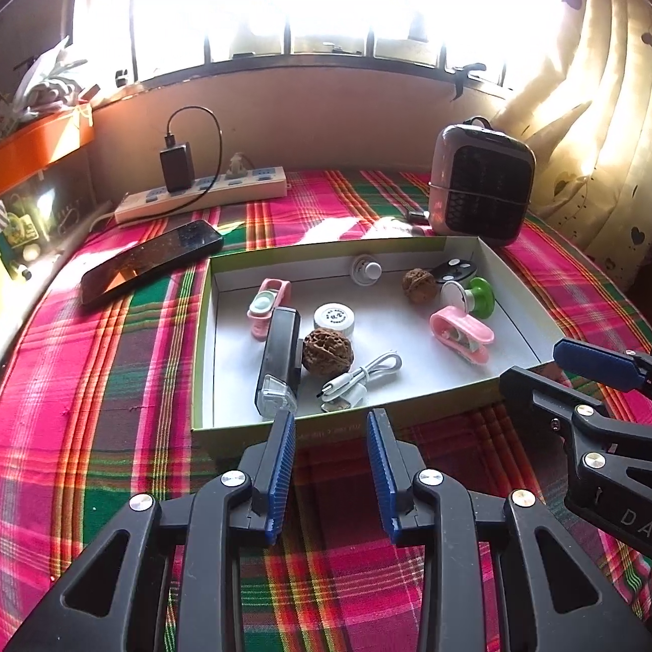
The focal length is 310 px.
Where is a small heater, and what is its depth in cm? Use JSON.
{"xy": [481, 175], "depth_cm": 25.7}
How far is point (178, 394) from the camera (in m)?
0.181
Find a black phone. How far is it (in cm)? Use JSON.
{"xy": [193, 241], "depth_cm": 28.7}
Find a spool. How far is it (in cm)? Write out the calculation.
Location: (333, 316)
Opposite edges: (315, 311), (353, 324)
Apparent size = sqrt((353 - 315)^2 + (324 - 311)^2) = 40 px
True size ≈ 2.7 cm
Depth = focal length * true size / apparent size = 310 * 2.7 / 40 = 20.9 cm
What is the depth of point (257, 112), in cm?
41.7
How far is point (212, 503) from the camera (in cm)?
6.6
